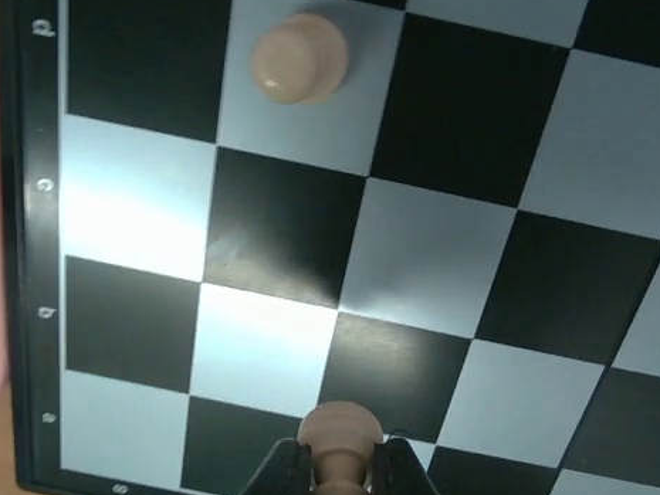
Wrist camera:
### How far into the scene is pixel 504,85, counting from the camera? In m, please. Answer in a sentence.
The camera is 0.106 meters from pixel 504,85.

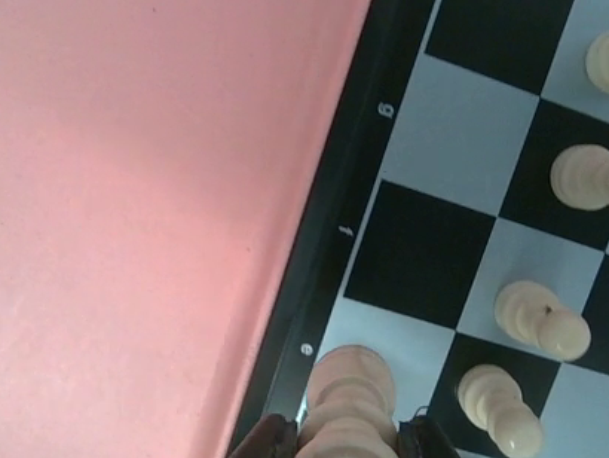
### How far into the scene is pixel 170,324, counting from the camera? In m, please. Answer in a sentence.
The camera is 0.162 meters from pixel 170,324.

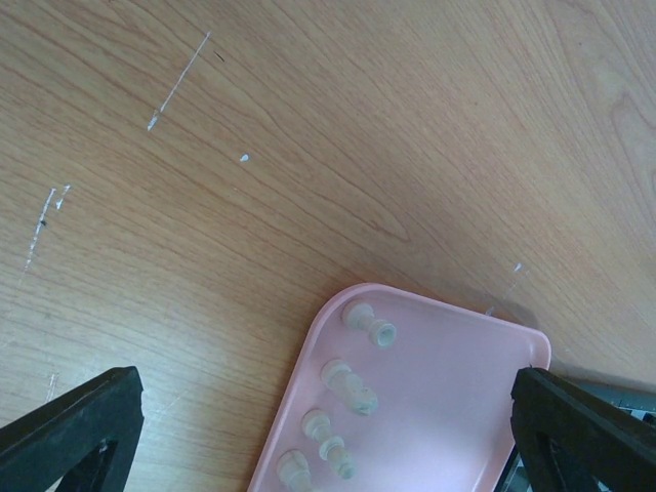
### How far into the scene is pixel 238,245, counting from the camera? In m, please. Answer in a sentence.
The camera is 0.189 meters from pixel 238,245.

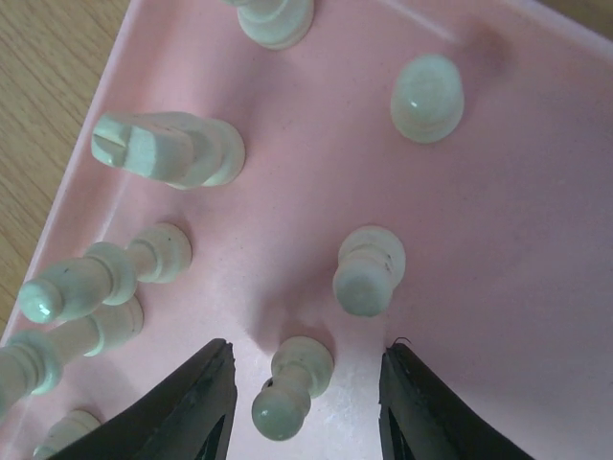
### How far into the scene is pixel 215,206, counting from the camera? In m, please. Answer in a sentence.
The camera is 0.103 meters from pixel 215,206.

